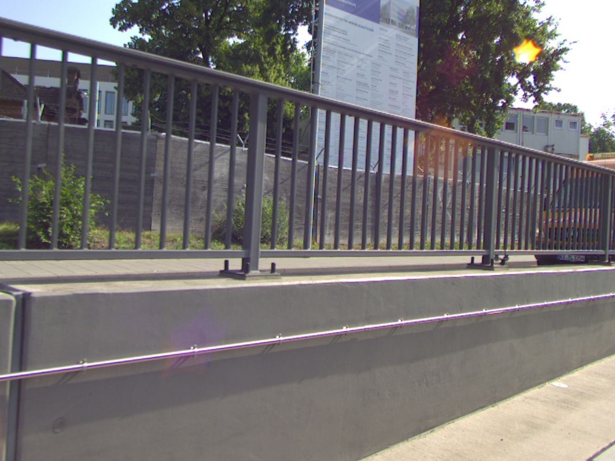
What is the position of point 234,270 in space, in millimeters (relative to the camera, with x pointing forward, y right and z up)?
(9333, -1215, -624)

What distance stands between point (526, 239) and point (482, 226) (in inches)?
29.3

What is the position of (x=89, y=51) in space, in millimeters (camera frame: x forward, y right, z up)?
(2342, -921, 726)

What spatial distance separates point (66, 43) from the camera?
225cm

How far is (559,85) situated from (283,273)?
22.7 metres

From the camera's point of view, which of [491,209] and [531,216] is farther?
[531,216]

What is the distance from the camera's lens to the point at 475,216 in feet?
14.9

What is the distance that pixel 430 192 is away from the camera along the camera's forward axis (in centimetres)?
411

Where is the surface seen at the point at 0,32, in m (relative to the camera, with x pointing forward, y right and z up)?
(2.09, -1.17, 0.73)

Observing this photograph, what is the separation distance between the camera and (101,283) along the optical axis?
764cm

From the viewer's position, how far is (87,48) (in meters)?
2.30

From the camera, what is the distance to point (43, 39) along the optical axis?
2.19 meters

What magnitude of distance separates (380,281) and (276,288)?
215 cm

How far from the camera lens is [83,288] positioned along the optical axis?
6.97 m

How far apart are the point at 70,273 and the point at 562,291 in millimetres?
5921

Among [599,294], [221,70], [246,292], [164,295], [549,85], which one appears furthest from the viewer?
[549,85]

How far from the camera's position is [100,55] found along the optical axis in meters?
2.37

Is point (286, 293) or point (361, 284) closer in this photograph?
point (286, 293)

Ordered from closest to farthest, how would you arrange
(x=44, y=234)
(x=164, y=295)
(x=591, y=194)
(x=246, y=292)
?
(x=591, y=194)
(x=164, y=295)
(x=246, y=292)
(x=44, y=234)

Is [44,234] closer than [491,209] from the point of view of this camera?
No

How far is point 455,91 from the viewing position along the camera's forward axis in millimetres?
28710

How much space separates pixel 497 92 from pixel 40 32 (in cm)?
2791

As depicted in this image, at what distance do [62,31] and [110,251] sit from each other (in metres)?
0.90
